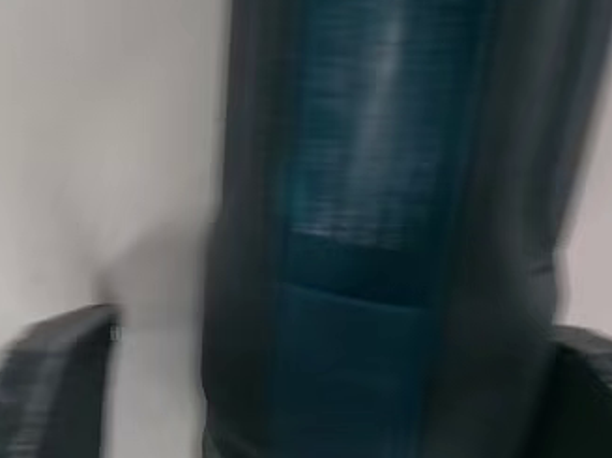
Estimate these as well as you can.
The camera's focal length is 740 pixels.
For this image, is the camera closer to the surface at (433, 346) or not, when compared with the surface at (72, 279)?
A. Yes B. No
A

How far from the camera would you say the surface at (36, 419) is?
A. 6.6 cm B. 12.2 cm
A

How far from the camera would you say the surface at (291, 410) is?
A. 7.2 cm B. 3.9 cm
A

